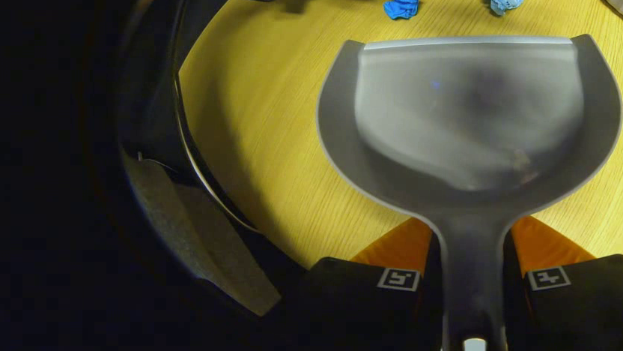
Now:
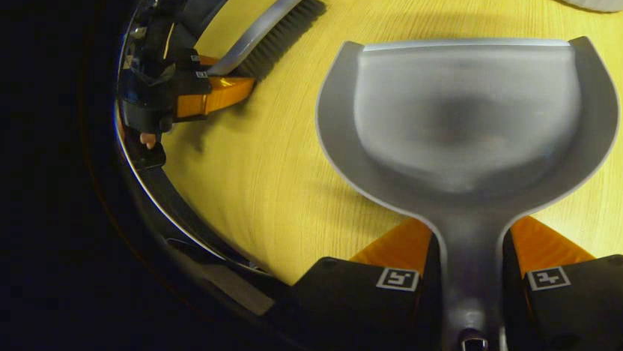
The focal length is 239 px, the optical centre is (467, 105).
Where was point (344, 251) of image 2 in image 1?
[304, 238]
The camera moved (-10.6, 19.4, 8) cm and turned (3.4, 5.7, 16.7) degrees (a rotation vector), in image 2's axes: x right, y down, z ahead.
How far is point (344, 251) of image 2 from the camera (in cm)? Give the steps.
Match in image 1: (304, 238)
Lens distortion: too large to triangulate
Depth by eye ≈ 14.6 cm
